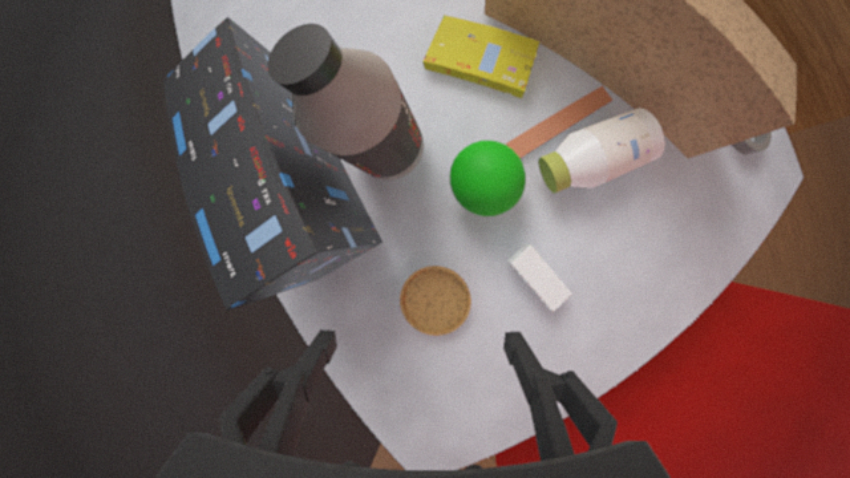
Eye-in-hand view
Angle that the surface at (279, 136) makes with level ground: 90°
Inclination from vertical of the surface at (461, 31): 90°
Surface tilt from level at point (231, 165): 0°
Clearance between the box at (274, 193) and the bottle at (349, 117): 1.4 cm
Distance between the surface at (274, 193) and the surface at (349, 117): 5.4 cm
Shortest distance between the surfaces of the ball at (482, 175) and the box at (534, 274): 3.2 cm
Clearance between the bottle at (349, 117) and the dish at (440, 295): 7.7 cm
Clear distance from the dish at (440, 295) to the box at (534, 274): 3.8 cm
